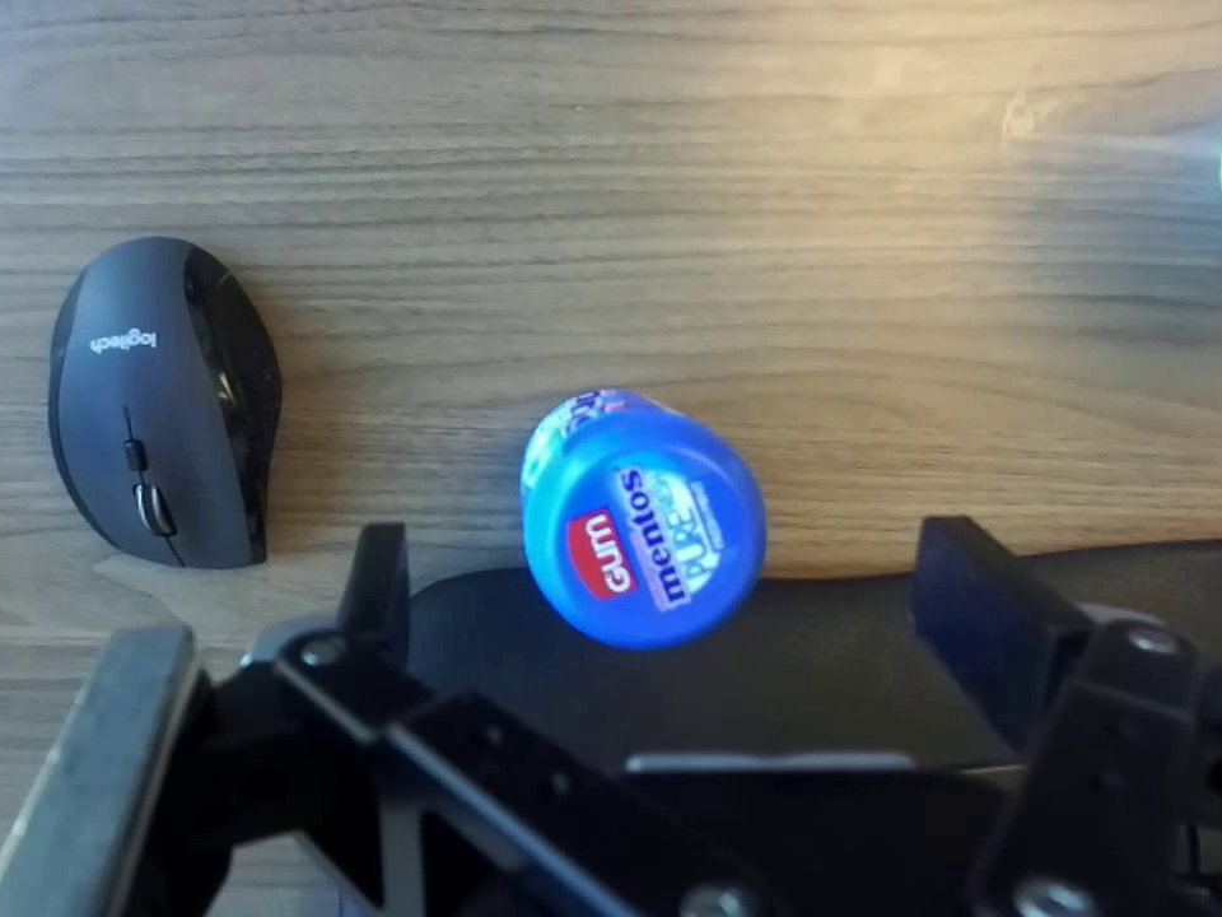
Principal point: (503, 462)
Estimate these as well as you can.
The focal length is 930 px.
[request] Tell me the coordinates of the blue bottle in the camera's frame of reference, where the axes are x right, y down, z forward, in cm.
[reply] (3.2, 0.9, 20.5)
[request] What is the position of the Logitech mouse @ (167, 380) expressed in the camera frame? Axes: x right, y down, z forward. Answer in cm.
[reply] (-9.6, -2.3, 27.4)
